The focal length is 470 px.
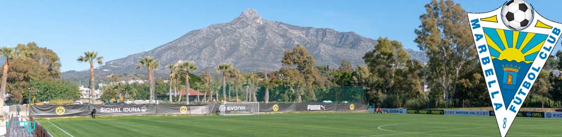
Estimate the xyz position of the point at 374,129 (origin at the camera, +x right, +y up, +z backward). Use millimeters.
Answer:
(5738, -3753, -29047)

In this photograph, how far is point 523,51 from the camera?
6.79 m

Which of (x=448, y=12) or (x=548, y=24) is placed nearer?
(x=548, y=24)

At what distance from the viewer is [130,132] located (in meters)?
28.5

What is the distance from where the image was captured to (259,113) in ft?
198

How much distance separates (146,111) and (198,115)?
597 cm

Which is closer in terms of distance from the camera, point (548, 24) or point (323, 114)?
point (548, 24)

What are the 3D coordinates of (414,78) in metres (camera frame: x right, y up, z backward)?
(20.37, -1.47, -72.50)

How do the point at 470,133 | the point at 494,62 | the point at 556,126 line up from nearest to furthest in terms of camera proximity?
the point at 494,62 → the point at 470,133 → the point at 556,126

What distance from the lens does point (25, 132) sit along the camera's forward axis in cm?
2828

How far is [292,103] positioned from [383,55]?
2000 centimetres

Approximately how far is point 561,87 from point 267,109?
3547 cm

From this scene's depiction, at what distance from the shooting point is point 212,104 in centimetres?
5806

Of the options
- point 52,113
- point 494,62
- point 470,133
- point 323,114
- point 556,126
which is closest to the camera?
point 494,62

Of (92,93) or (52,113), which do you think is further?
(92,93)

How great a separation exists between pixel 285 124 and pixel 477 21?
97.7 feet

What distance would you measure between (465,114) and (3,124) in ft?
144

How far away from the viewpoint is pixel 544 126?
30656mm

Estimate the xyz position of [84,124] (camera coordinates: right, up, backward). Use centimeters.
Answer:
(-1534, -440, -3703)

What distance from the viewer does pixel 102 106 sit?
50844 mm

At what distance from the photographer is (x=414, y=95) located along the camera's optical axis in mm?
71438

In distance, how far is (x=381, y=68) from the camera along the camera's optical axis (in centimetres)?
7556

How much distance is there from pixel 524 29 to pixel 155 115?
2008 inches
